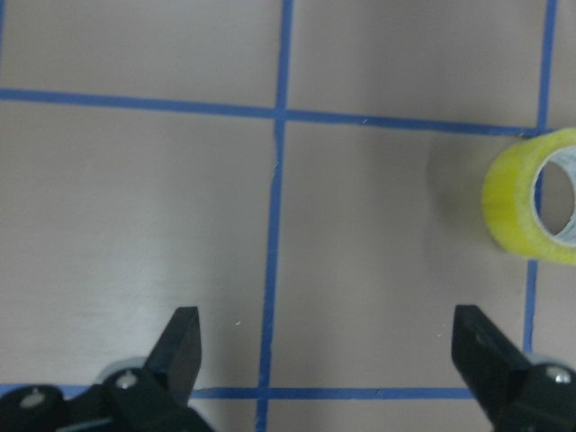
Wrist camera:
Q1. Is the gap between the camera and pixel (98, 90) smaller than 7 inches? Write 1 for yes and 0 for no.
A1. 0

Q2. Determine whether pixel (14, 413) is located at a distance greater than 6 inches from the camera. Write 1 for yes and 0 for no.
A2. 0

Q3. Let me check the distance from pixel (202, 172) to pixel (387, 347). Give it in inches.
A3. 8.8 inches.

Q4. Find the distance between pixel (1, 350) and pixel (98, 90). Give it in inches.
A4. 9.0 inches.

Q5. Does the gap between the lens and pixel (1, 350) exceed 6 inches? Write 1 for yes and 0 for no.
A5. 1

